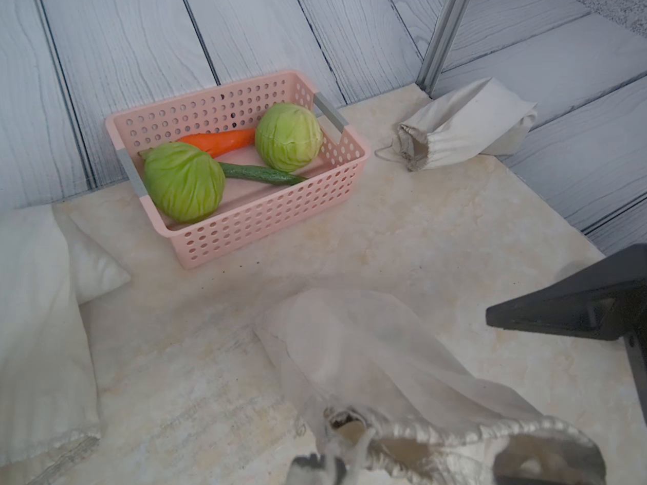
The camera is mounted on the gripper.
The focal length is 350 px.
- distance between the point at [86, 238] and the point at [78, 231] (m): 0.010
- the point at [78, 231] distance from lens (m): 0.368
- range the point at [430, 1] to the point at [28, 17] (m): 0.613
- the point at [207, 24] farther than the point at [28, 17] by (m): 0.106
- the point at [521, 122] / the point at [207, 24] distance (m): 0.488
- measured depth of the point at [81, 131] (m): 0.431
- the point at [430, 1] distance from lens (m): 0.665
